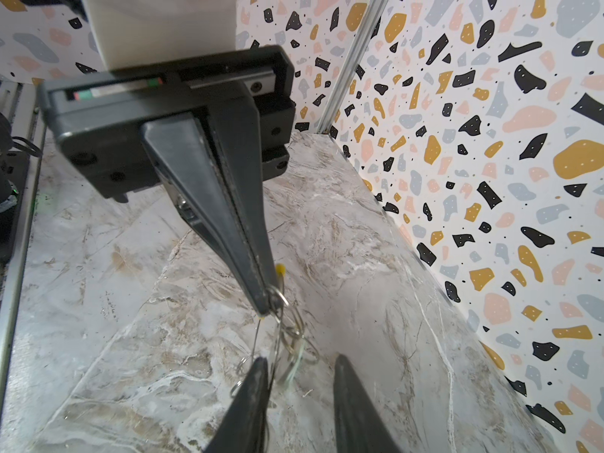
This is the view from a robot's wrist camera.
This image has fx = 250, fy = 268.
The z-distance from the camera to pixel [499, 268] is 52.9 cm.
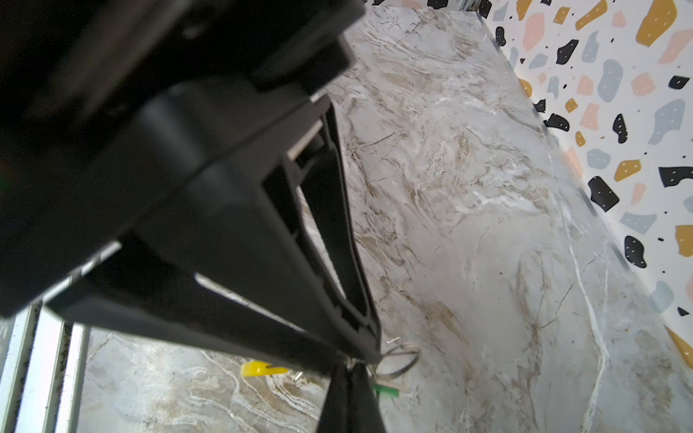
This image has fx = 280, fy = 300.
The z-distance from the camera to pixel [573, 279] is 41.0 cm.
